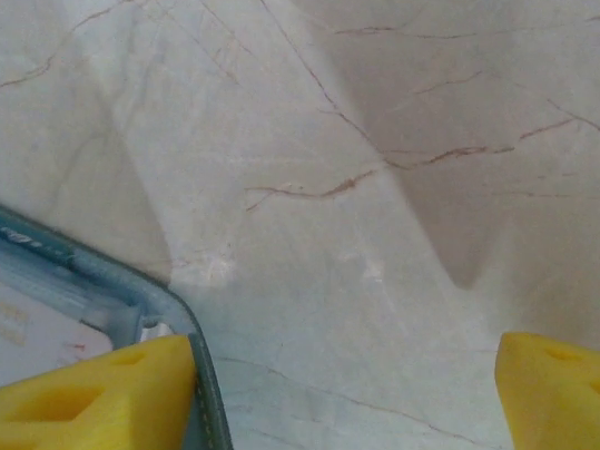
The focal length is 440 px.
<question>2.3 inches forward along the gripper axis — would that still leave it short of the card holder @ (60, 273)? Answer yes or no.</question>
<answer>no</answer>
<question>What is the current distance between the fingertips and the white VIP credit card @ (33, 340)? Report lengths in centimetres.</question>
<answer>approx. 9.3 centimetres</answer>
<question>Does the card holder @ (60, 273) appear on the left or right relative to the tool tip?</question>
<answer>left</answer>
